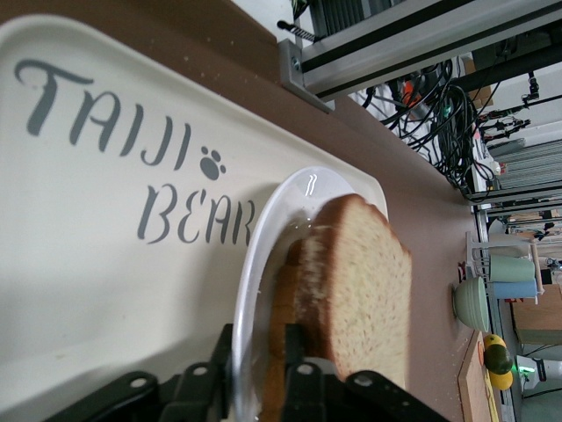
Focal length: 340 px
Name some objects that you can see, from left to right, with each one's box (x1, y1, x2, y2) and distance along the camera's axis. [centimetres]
- bread slice: [259, 240, 301, 422]; 16.4 cm
- bread slice: [295, 194, 412, 388]; 16.9 cm
- green bowl: [453, 277, 490, 332]; 73.0 cm
- wooden cutting board: [458, 331, 498, 422]; 75.4 cm
- white cup rack: [465, 232, 544, 295]; 108.0 cm
- green avocado: [484, 344, 514, 375]; 88.8 cm
- yellow lemon: [484, 334, 507, 349]; 96.0 cm
- yellow lemon: [489, 371, 514, 390]; 92.6 cm
- green cup: [490, 255, 535, 282]; 101.7 cm

